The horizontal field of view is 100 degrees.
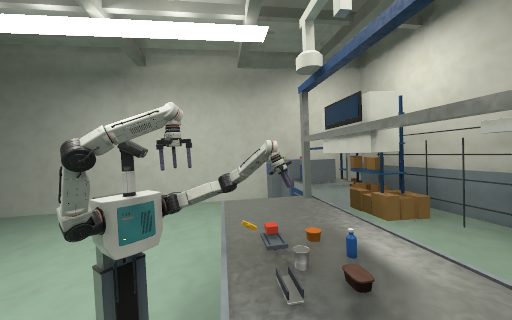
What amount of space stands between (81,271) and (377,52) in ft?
28.64

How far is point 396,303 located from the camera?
80.9cm

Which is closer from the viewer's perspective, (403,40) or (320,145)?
(403,40)

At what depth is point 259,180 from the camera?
719.3 cm

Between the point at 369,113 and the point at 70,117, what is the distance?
7845 mm

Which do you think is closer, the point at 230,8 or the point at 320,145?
the point at 230,8

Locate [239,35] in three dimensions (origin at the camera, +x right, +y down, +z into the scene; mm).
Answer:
(-349, -2636, 4606)

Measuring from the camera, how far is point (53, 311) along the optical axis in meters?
2.16

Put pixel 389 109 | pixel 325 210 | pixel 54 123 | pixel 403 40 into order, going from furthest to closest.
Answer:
pixel 54 123
pixel 403 40
pixel 325 210
pixel 389 109

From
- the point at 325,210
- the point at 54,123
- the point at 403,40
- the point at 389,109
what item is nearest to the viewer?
the point at 389,109

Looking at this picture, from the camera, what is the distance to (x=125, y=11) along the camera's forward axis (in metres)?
4.30

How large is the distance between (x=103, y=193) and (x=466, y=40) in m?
9.62

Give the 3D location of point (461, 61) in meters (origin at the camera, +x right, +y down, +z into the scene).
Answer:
(4.220, -2.023, 4.466)

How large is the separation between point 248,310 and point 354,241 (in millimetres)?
658

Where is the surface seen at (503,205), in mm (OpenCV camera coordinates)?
(4373, 804, 3843)

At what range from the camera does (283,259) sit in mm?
1179

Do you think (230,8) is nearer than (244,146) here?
Yes

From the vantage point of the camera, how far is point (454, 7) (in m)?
4.55

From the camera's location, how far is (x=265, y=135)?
719.0cm

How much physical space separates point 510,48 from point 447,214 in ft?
10.54

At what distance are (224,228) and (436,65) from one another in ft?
20.04

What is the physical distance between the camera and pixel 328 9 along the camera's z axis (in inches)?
202.22

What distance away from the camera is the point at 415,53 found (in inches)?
216.23
